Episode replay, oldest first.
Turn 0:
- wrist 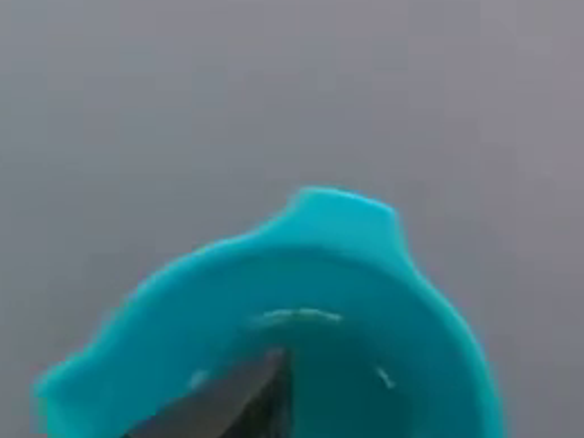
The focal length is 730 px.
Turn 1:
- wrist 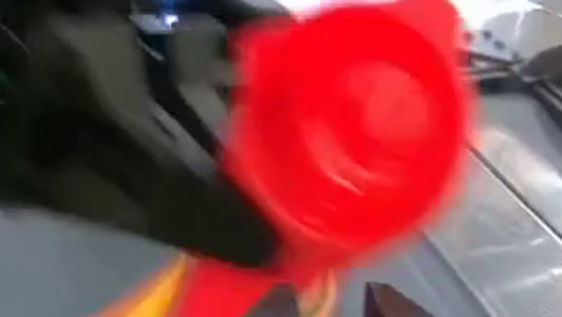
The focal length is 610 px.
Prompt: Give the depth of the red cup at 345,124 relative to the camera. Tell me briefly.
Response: Maybe 155mm.

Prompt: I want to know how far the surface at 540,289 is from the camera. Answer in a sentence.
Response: It's about 358mm away.

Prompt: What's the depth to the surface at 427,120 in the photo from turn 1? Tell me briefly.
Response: Depth: 148mm.

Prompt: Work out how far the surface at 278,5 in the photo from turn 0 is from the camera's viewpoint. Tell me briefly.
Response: Maybe 172mm.

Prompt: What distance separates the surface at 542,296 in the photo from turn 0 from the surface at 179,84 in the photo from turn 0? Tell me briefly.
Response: ~93mm

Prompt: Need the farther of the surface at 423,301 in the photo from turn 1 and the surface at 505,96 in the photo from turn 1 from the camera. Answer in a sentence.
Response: My answer is the surface at 505,96 in the photo from turn 1.

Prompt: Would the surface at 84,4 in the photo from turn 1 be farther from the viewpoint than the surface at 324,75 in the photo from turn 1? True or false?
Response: true

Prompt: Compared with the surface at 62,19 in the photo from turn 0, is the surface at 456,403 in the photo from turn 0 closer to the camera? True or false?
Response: true

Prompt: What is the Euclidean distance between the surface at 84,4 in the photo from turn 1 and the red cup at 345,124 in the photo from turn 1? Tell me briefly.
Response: Approximately 85mm.

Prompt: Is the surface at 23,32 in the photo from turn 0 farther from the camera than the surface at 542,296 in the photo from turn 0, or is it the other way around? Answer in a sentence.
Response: That's the surface at 23,32 in the photo from turn 0.

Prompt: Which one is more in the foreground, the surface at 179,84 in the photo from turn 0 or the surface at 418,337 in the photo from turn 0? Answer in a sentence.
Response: Pretty sure it's the surface at 418,337 in the photo from turn 0.

